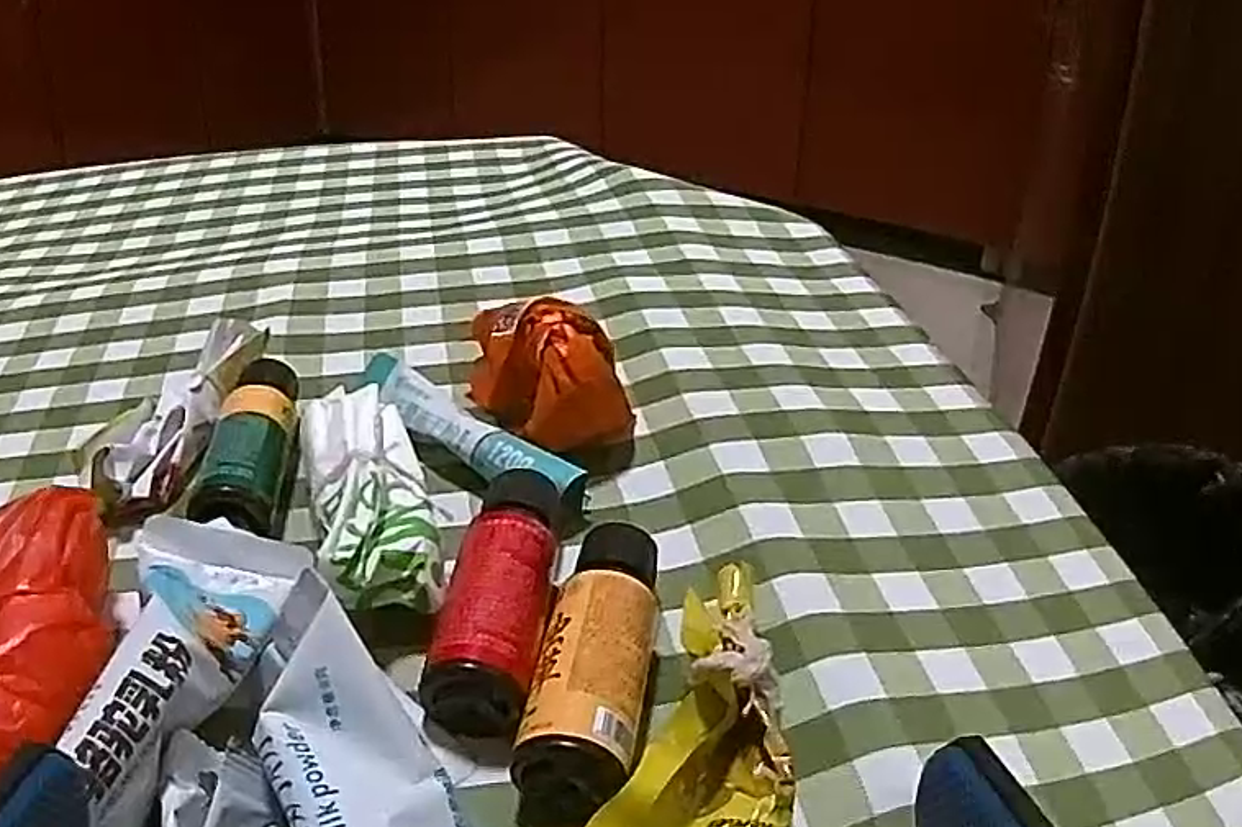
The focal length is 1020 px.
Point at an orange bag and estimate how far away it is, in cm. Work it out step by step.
Position in the image: (544, 379)
Opposite edges: (471, 395), (613, 360)
Apparent size = √((613 - 471)² + (395 - 360)²) = 146 px
Real size ≈ 4.3 cm
Depth = focal length × real size / apparent size = 1020 × 4.3 / 146 = 30.0 cm
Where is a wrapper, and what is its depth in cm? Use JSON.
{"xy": [217, 814], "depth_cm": 18.2}
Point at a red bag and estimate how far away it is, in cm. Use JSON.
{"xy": [25, 629], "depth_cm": 18.3}
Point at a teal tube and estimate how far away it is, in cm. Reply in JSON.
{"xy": [435, 415], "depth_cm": 28.3}
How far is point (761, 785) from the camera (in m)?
0.184
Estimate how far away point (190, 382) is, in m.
0.287
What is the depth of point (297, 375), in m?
0.324
